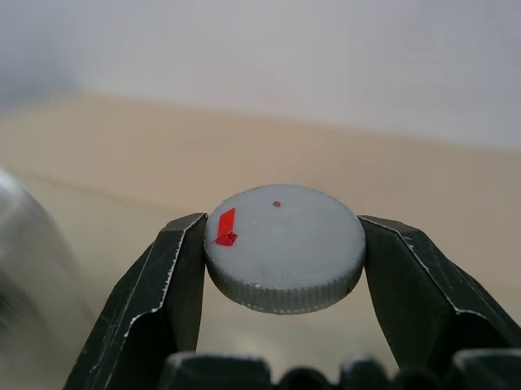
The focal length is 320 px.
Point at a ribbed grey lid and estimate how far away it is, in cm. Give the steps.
Position in the image: (286, 251)
Opposite edges: (205, 249), (364, 249)
Size in pixels = 364 − 205 = 159 px
Real size ≈ 4.4 cm
Depth = focal length × real size / size in pixels = 320 × 4.4 / 159 = 8.9 cm
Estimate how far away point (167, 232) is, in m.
0.078
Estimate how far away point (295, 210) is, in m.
0.102
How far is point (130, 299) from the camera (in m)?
0.061
